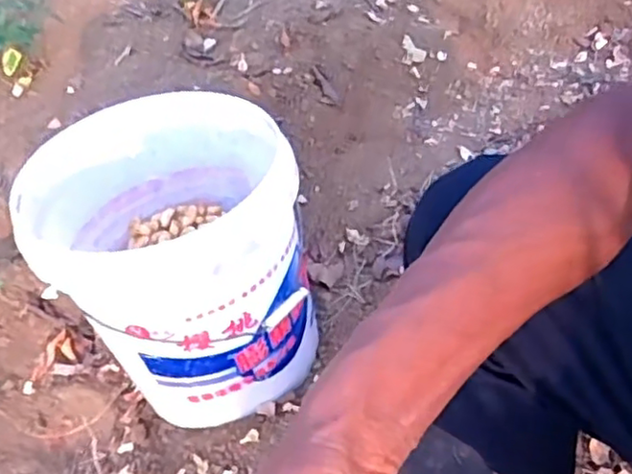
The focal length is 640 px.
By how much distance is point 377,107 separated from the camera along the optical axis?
1309mm

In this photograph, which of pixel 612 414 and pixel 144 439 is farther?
pixel 144 439

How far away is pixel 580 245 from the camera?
33.4cm

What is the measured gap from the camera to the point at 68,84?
5.182ft

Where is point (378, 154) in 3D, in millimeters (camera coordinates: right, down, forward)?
(124, -163, 1254)

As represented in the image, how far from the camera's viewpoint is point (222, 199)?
3.304ft

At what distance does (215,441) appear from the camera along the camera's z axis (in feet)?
2.96

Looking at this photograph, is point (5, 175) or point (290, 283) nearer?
point (290, 283)

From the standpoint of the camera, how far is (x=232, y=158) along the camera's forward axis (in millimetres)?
954

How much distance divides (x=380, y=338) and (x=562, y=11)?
1.38 metres

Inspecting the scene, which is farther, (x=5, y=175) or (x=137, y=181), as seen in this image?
(x=5, y=175)

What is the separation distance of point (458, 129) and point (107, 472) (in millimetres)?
860

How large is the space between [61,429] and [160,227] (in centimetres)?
33.3

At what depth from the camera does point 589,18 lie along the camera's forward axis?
4.631ft

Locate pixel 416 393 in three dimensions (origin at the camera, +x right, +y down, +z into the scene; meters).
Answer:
(0.048, 0.074, 0.303)

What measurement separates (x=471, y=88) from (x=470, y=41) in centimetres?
12.5

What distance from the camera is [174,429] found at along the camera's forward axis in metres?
0.95

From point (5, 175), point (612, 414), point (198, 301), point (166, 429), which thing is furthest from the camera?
point (5, 175)

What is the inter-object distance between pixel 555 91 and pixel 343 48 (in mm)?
466

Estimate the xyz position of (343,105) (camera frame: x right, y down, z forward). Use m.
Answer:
(0.059, -0.268, 1.306)

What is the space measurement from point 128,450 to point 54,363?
0.655 ft

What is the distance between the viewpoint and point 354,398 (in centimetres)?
28.7

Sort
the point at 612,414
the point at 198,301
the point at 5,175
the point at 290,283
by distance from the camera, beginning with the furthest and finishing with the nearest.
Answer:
the point at 5,175 → the point at 290,283 → the point at 198,301 → the point at 612,414
